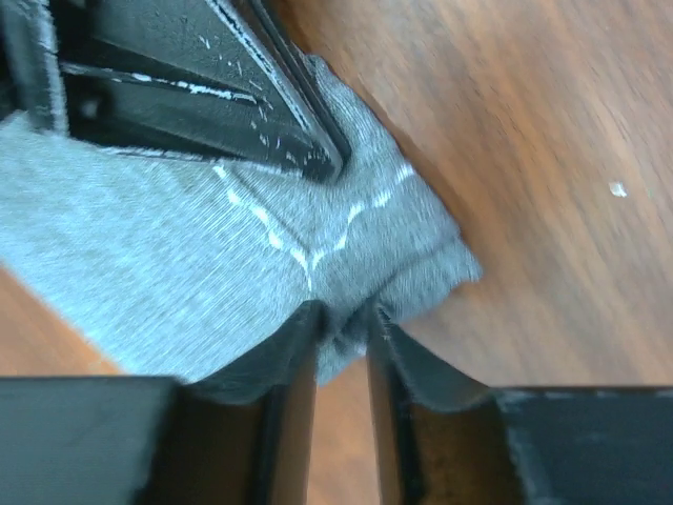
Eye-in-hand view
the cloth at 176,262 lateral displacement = Left 8 centimetres.
